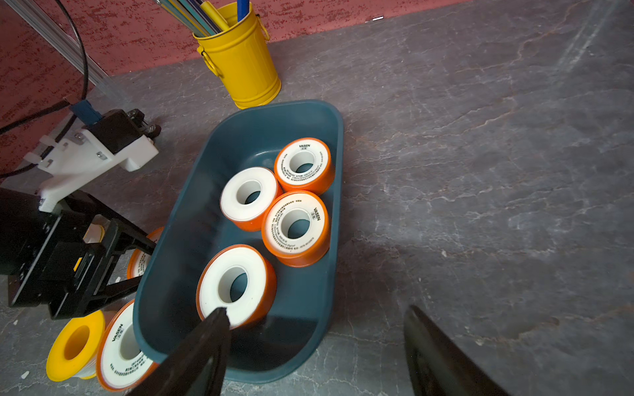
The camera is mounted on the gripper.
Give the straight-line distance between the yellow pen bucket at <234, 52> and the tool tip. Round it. Approximately 34 centimeters.
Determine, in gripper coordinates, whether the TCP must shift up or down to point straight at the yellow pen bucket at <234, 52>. Up.
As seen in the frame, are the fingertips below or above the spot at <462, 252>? Below.
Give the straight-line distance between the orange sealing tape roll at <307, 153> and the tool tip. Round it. Approximately 20 centimeters.
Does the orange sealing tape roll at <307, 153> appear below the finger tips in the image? No.
